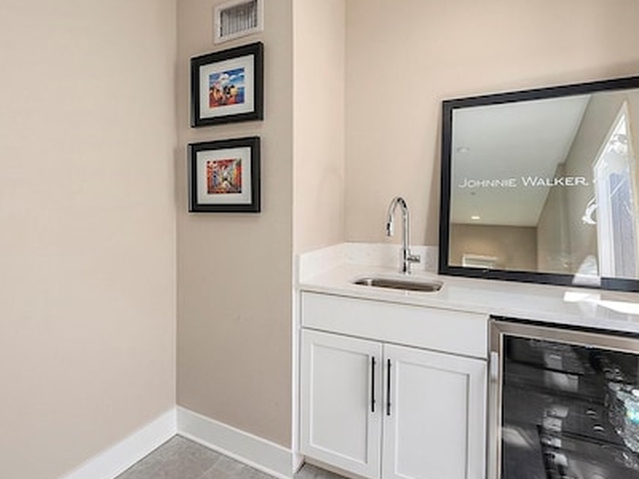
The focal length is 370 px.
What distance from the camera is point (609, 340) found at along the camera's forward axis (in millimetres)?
1352

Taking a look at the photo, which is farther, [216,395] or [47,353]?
[216,395]

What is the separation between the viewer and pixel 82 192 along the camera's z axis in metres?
1.51

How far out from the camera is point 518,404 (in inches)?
59.6

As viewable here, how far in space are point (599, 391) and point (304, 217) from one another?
127 centimetres

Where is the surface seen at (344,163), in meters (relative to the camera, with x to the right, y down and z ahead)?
(0.13, -0.48, 2.30)

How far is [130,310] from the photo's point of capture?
179 cm

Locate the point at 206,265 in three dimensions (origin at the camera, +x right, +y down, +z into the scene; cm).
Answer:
(-63, 14, 196)

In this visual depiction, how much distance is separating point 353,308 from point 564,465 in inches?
35.8

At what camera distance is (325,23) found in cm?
198

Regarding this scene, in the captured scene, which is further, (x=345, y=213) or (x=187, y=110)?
(x=345, y=213)

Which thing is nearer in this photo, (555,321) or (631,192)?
(555,321)

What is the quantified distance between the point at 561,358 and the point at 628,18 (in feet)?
5.10

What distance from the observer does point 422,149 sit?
214cm

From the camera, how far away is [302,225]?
5.95 ft

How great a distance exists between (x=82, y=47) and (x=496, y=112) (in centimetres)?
201

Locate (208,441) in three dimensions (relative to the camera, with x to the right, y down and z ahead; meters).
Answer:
(-0.61, 1.07, 2.00)

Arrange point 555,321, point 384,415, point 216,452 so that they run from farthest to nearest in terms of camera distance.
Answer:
point 216,452 > point 384,415 > point 555,321

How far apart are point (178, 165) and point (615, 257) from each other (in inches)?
84.2

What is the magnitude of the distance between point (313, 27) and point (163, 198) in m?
1.20

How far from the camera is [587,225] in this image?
182 centimetres

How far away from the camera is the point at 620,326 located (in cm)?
134

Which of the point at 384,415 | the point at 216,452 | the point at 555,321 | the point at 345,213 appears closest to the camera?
the point at 555,321
